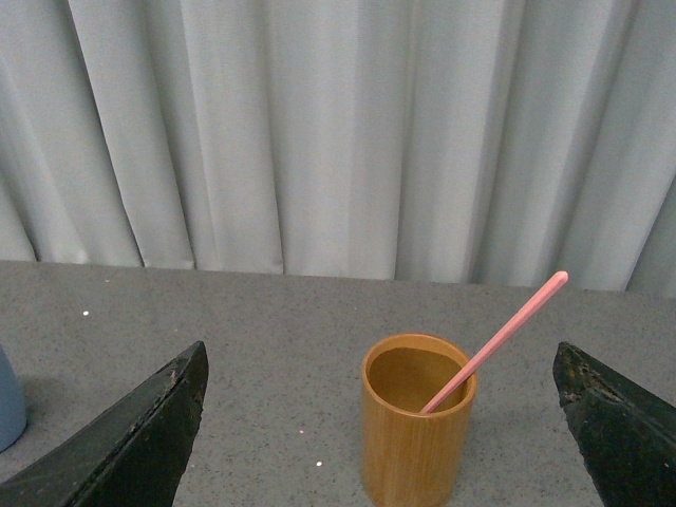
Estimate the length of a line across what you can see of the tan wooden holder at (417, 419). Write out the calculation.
Real size ≈ 7.5 cm
Opposite edges: (362, 419), (468, 419)
Size in pixels = 468 - 362 = 106 px
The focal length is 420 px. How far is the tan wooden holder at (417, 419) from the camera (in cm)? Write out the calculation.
Distance from the camera = focal length · real size / size in pixels = 420 · 7.5 / 106 = 29.7 cm
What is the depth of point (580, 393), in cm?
9.0
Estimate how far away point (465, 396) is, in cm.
29.9
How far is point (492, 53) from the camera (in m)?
0.48
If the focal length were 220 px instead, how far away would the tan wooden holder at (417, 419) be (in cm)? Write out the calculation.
Distance from the camera = focal length · real size / size in pixels = 220 · 7.5 / 106 = 15.6 cm
